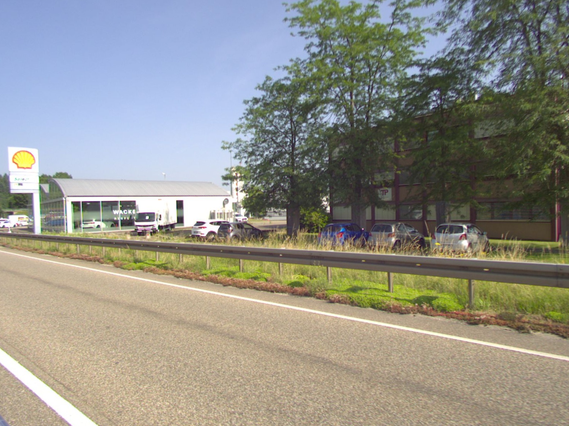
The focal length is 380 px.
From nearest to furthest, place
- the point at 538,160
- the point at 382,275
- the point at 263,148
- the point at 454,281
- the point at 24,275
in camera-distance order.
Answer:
1. the point at 454,281
2. the point at 382,275
3. the point at 24,275
4. the point at 538,160
5. the point at 263,148

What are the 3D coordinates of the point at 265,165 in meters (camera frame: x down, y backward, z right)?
(-3.39, -27.98, -1.43)

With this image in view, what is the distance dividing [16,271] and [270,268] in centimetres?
834

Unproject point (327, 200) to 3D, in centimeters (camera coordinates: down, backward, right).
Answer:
(-75, -2468, 278)

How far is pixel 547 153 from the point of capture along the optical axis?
1705 centimetres

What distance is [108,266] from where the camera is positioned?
12.8 meters

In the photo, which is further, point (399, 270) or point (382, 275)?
point (382, 275)

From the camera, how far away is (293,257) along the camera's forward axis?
7818mm

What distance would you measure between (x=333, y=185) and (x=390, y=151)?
25.9 feet

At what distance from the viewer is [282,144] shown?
33.9 meters

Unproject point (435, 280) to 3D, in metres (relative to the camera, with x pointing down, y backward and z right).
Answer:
(1.21, -7.00, 2.76)

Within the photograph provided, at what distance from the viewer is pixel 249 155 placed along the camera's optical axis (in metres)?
34.4

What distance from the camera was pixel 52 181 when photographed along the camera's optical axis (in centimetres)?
4530

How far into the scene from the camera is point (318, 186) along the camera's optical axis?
25244 millimetres

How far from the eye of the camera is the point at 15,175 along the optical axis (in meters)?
29.0

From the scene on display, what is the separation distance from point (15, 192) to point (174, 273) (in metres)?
25.8

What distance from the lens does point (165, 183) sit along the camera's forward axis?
53406 mm

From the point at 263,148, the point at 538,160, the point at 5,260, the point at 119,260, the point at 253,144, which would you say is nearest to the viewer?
the point at 119,260

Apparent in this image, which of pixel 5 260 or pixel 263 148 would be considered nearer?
pixel 5 260

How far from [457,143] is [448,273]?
51.6 feet

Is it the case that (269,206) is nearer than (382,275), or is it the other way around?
(382,275)

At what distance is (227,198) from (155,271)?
4291 centimetres

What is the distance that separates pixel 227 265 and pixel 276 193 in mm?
18060
